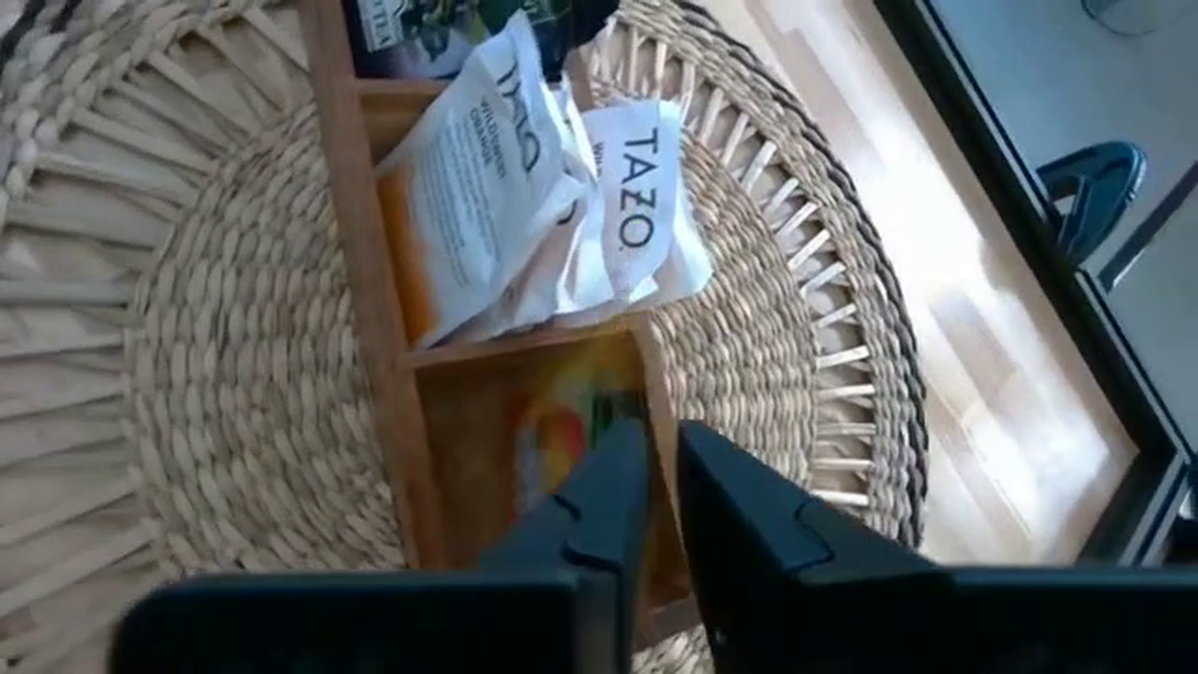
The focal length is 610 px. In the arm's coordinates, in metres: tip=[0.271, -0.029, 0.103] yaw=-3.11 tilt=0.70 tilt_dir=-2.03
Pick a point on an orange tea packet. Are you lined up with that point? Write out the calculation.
Orange tea packet: pixel (553, 440)
Going straight down, the gripper lands at: (562, 457)
Gap right in the picture ≈ -0.003 m
Gap up in the picture ≈ 0.005 m
Picture right, in the arm's axes = (cos(yaw), sin(yaw)) = (cos(-3.11), sin(-3.11)) = (-1.000, -0.032)
Picture up, in the arm's axes = (-sin(yaw), cos(yaw)) = (0.032, -1.000)
Move = gap right * picture right + gap up * picture up = -0.003 * (-1.000, -0.032) + 0.005 * (0.032, -1.000) = (0.003, -0.005) m
New position = tip + move = (0.271, -0.029) + (0.003, -0.005) = (0.274, -0.034) m
Distance to move = sqrt(0.003^2 + (-0.005)^2) = 0.006 m
Lined up (within 0.02 m)? 0.006 < 0.02, so yes
